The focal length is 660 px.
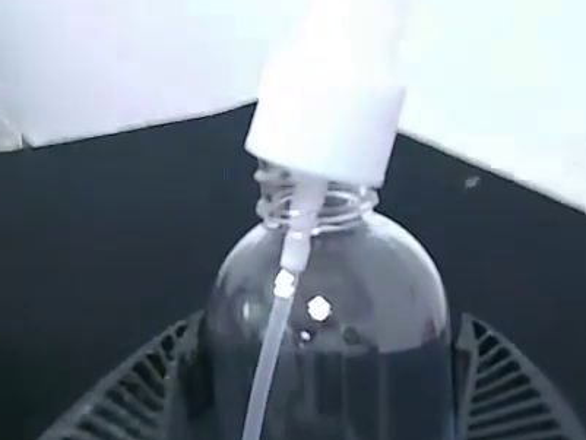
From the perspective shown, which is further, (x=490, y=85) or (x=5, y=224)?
(x=490, y=85)

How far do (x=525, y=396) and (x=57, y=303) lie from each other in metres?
0.207

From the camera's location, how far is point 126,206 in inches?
12.99

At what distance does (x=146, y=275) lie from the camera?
280 millimetres

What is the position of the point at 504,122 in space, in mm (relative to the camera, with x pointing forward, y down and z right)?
(411, -61, 131)

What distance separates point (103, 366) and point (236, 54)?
419 mm

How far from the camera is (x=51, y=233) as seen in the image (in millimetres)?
306

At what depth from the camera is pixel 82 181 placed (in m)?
0.349

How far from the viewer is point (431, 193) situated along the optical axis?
0.361 meters

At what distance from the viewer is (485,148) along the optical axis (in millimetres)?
426

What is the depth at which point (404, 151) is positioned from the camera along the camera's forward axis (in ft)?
1.343

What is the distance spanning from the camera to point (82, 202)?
33.1 cm

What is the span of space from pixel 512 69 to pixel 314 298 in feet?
1.084

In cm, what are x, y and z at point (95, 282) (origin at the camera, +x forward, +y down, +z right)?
(27.5, 2.6, -8.1)

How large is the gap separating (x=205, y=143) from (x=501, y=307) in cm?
20.4

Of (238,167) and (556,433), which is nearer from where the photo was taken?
(556,433)
